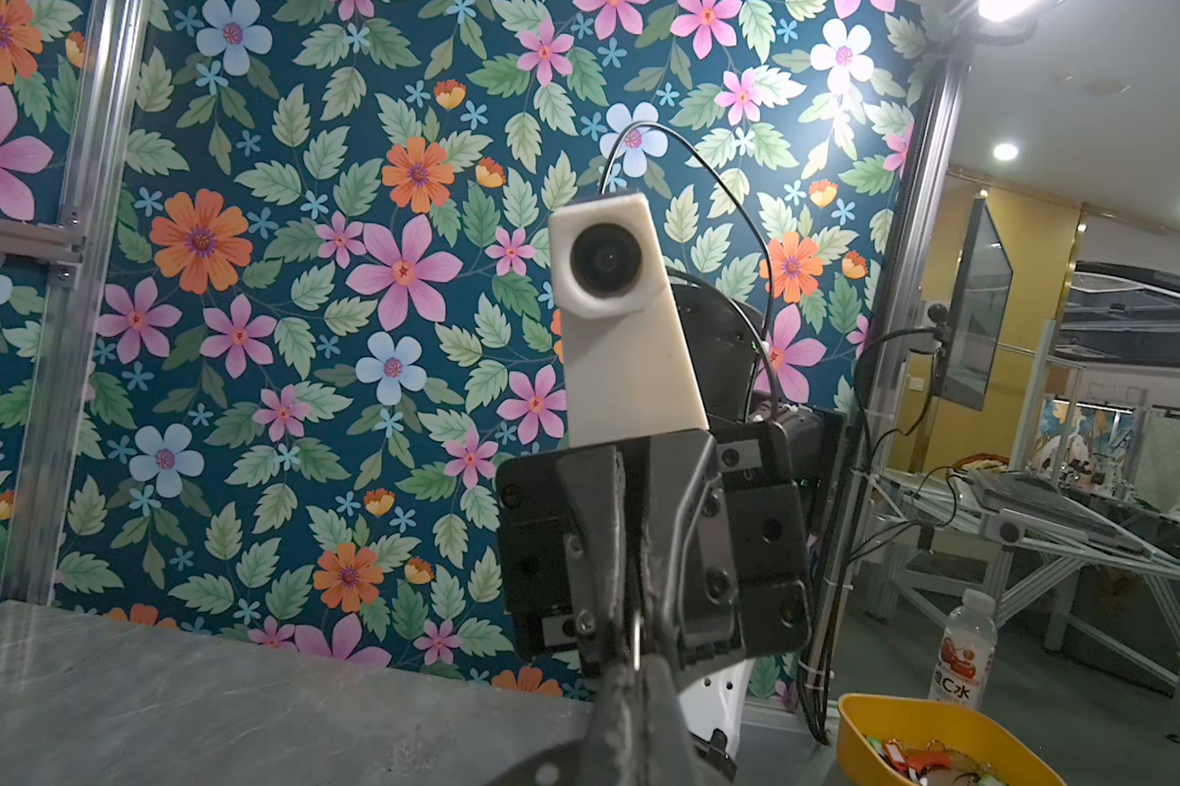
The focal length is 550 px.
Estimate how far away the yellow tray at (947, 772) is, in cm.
63.6
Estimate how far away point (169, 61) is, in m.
0.69
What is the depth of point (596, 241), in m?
0.18
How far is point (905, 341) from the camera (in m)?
0.74
